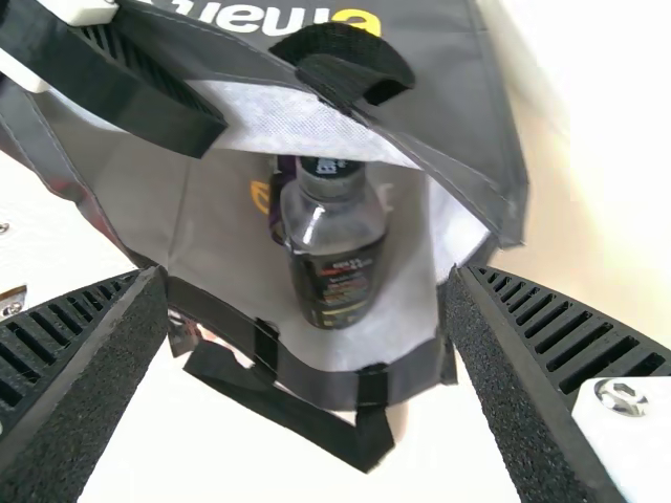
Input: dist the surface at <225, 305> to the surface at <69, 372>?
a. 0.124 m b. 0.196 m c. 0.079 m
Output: b
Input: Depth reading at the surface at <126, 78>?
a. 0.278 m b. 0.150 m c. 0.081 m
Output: b
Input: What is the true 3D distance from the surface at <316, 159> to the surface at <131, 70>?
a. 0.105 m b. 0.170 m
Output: a
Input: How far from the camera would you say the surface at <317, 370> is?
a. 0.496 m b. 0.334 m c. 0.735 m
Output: b
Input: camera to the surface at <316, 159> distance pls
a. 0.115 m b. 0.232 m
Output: b
